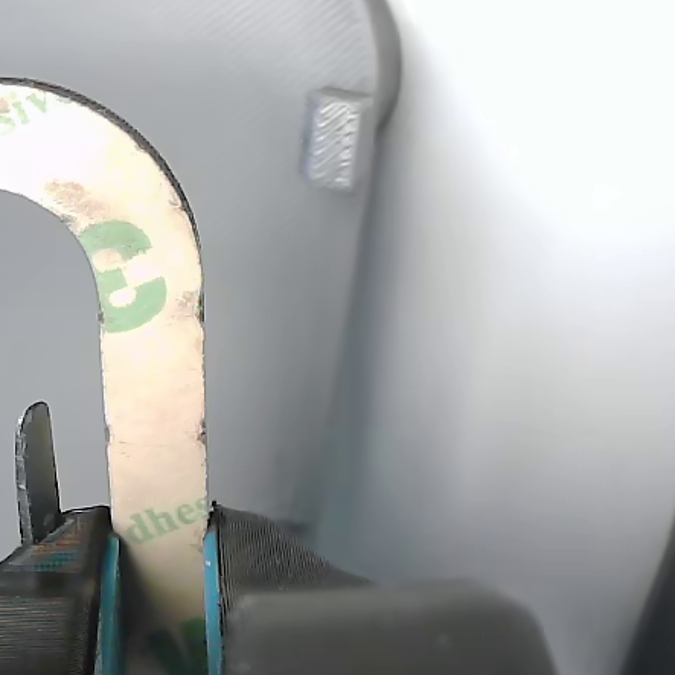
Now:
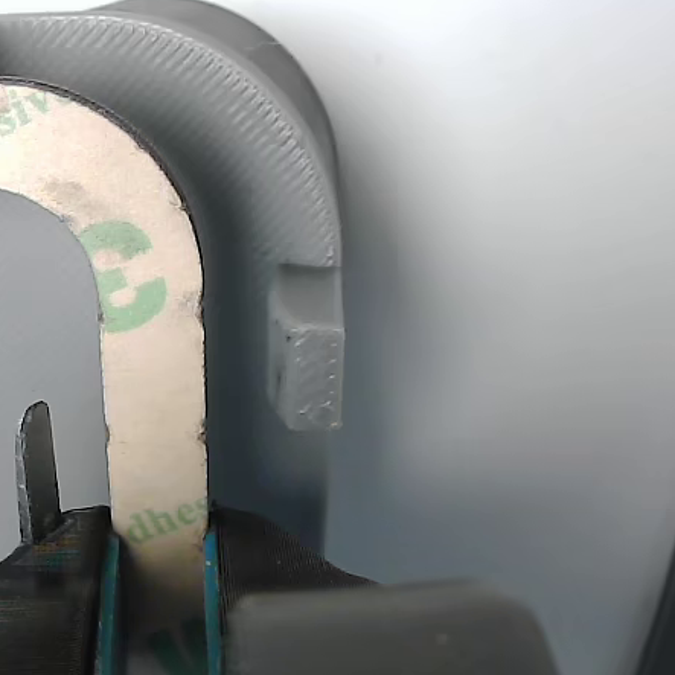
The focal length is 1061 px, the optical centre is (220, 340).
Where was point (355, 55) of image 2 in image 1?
out of view
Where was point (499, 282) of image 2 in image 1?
[535, 195]
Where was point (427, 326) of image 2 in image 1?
[469, 225]
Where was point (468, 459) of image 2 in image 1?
[494, 358]
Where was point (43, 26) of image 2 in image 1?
out of view
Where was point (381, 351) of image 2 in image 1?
[427, 242]
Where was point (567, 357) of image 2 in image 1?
[591, 274]
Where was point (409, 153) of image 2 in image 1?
[467, 70]
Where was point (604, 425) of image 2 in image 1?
[620, 347]
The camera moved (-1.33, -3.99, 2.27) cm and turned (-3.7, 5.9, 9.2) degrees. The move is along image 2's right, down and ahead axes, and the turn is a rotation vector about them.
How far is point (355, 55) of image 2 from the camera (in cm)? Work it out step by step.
Same point in image 1: out of view, so can't triangulate
Depth by eye ≈ 16.9 cm
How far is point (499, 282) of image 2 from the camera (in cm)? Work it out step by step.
Same point in image 1: (535, 195)
Lens distortion: too large to triangulate
Depth by eye ≈ 18.1 cm
